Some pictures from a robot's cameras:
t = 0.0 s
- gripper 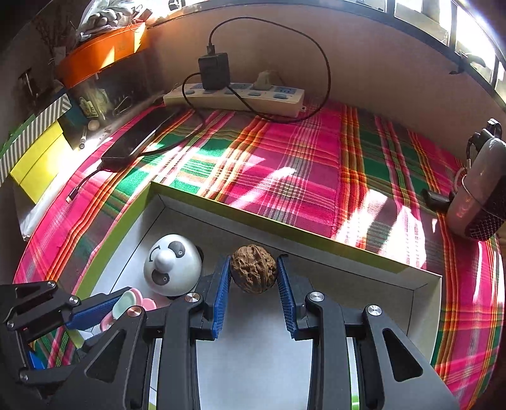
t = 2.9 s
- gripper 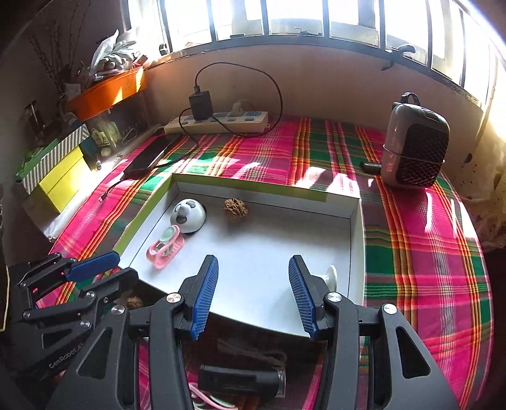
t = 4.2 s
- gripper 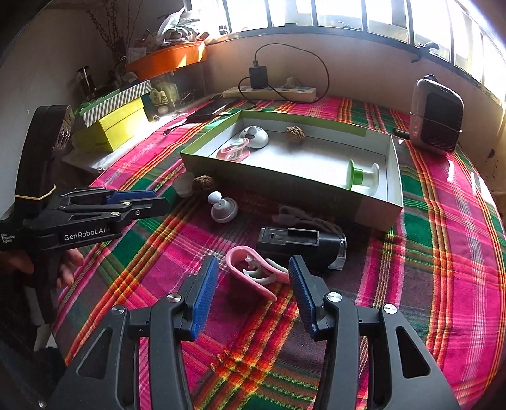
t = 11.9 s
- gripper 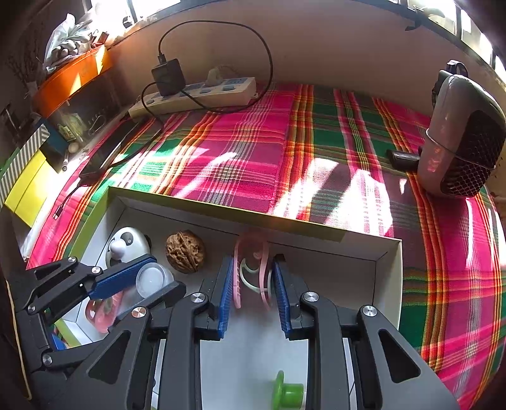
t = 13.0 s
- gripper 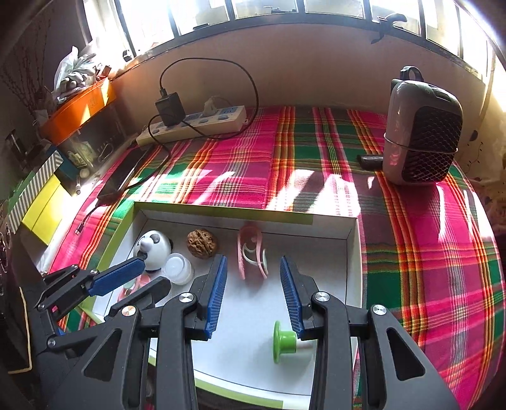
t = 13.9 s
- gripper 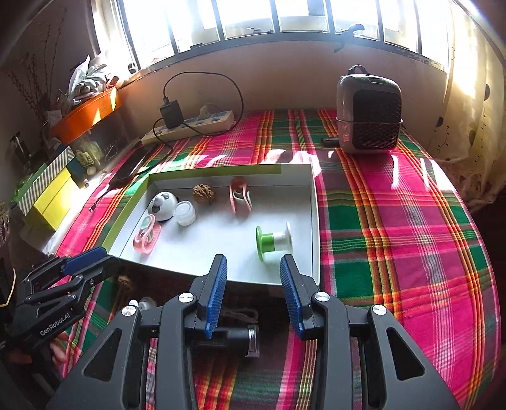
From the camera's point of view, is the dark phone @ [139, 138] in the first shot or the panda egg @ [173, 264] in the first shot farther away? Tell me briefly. Farther: the dark phone
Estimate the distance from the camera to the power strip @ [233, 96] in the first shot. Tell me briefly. 26.4 centimeters or so.
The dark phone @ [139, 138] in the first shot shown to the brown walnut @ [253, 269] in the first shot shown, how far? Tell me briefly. approx 24.6 centimeters
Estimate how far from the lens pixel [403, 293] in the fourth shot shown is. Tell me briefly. Somewhere near 10.1 centimeters.
